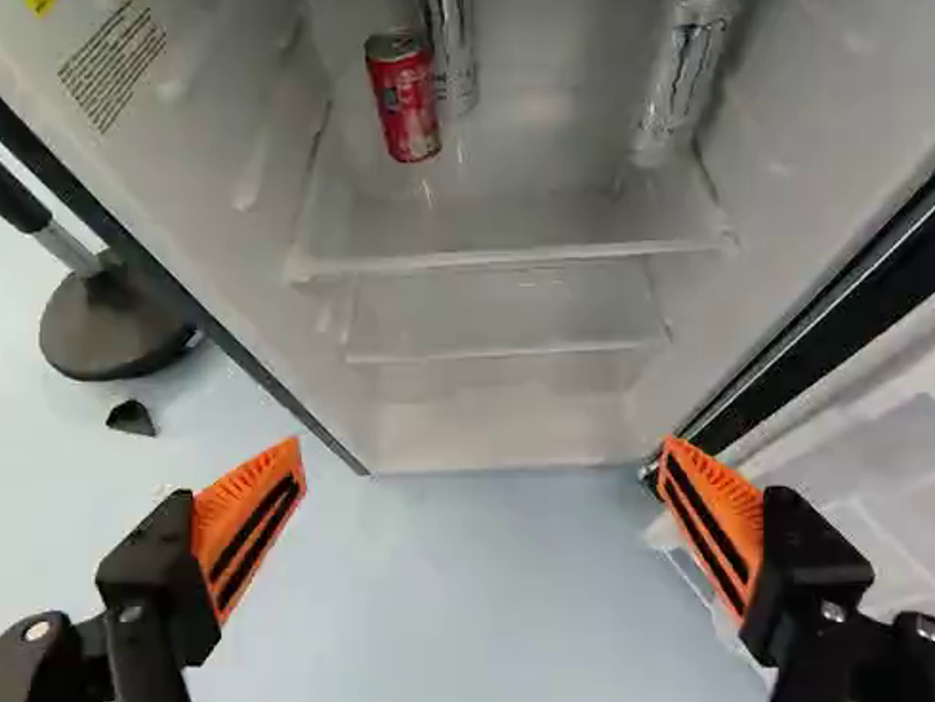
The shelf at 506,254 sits 40.0 centimeters from the camera.
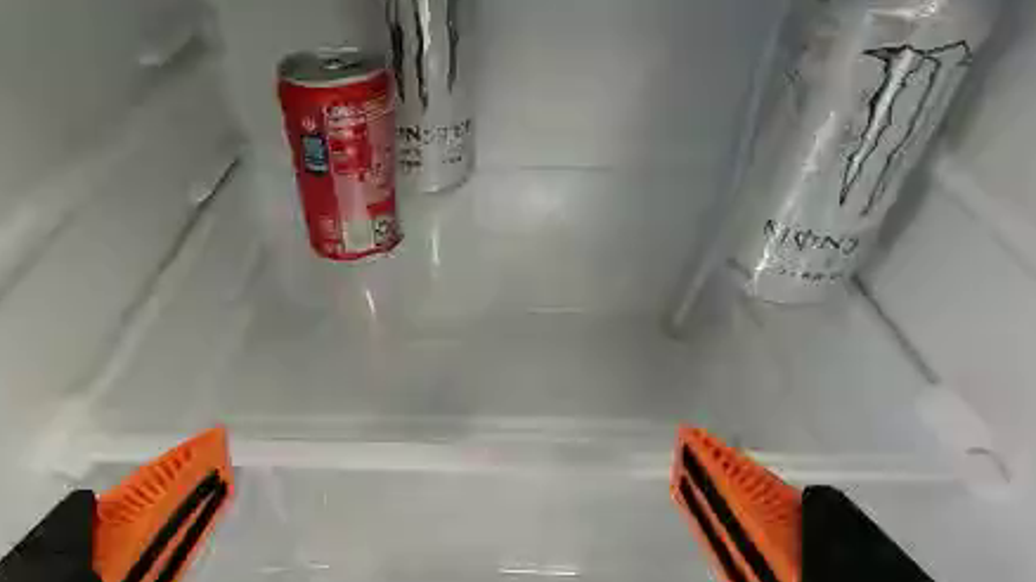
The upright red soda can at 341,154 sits 27.7 centimeters from the camera.
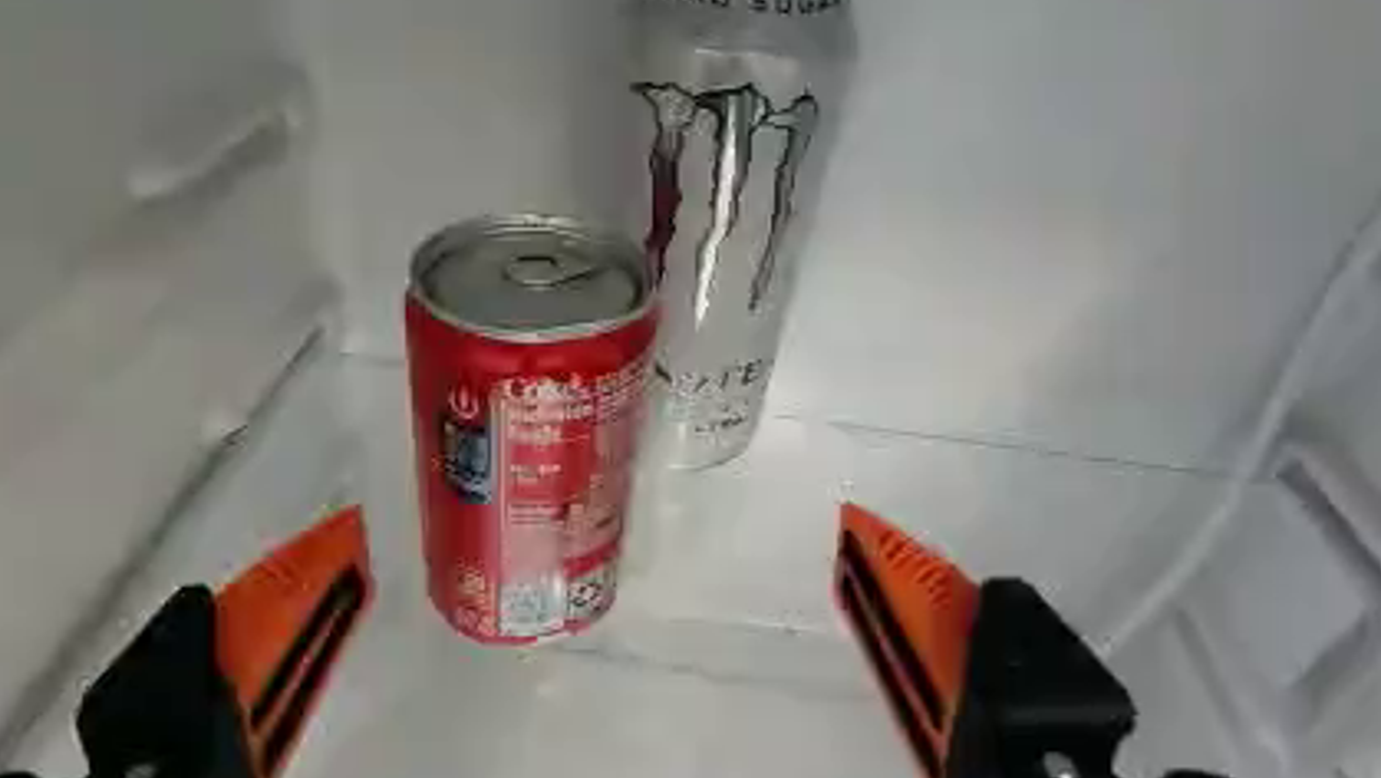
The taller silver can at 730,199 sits 20.4 centimeters from the camera.
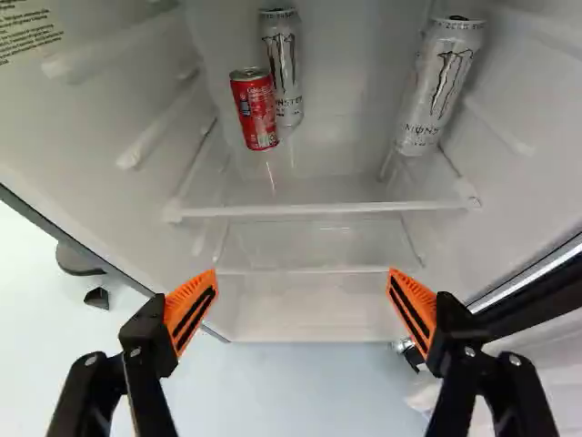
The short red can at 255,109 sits 29.8 centimeters from the camera.
